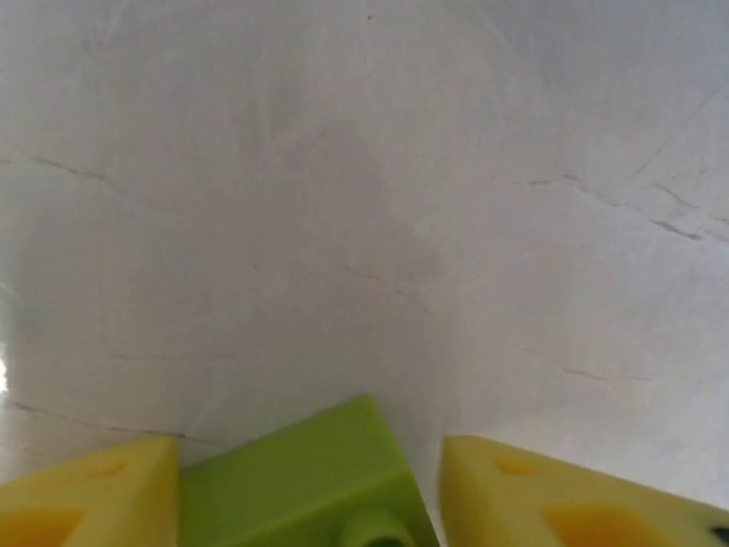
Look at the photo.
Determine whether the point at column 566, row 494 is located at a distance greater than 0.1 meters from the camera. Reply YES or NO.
NO
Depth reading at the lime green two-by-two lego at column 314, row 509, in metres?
0.081 meters
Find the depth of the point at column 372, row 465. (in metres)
0.084 meters
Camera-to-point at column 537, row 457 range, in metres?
0.084 meters
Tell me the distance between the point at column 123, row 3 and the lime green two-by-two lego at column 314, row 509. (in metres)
0.067 meters
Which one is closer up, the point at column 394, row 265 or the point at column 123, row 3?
The point at column 123, row 3
